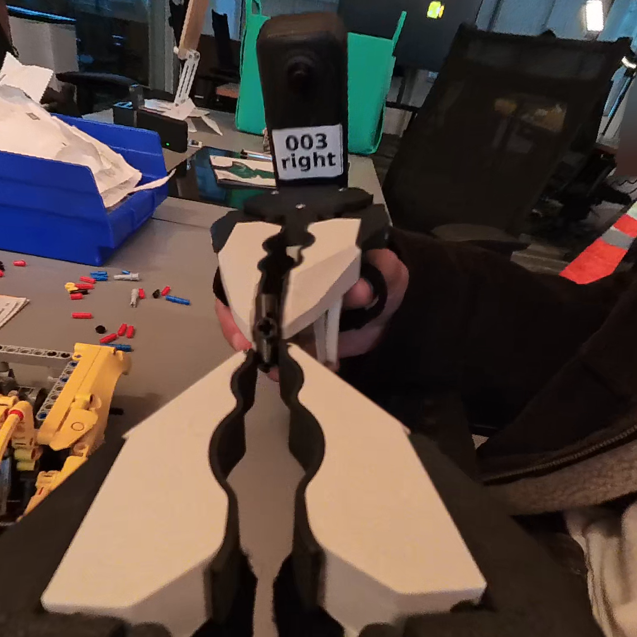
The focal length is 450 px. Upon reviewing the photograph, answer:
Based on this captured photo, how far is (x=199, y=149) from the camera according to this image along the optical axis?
1.082 metres

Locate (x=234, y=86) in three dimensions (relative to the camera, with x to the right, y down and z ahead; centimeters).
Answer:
(-50.3, -125.1, 274.2)

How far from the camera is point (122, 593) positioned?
0.185 ft

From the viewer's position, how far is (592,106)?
1049mm

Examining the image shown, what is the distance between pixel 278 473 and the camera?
0.272 metres

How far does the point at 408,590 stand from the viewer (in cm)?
6.1

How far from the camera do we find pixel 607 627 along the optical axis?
242mm

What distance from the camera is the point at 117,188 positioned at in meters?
0.545

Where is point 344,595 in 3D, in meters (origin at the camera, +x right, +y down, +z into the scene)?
(0.004, 0.043, 0.064)

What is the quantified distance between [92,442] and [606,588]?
11.97 inches

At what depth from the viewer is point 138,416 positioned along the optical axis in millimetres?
290

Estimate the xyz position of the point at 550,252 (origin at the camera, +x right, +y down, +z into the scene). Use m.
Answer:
(1.594, -0.400, 3.484)

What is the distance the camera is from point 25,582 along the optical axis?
0.184 ft
